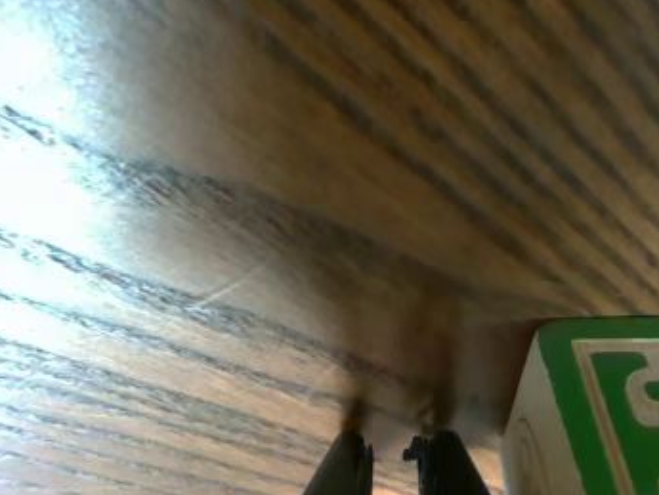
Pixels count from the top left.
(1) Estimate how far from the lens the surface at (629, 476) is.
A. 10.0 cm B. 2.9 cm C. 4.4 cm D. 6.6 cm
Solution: D
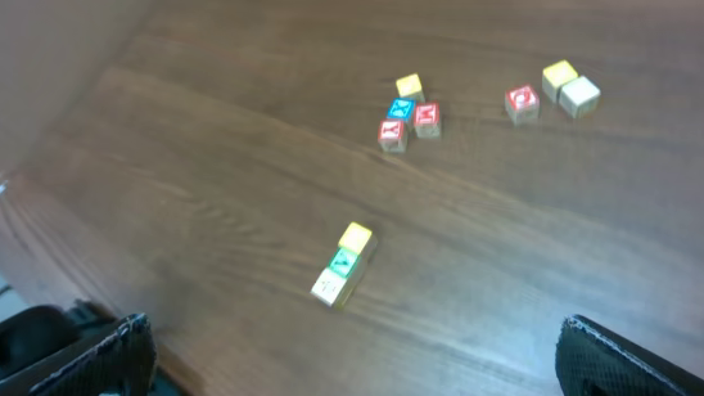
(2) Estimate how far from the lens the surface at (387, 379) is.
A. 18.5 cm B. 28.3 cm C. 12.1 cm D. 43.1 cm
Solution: D
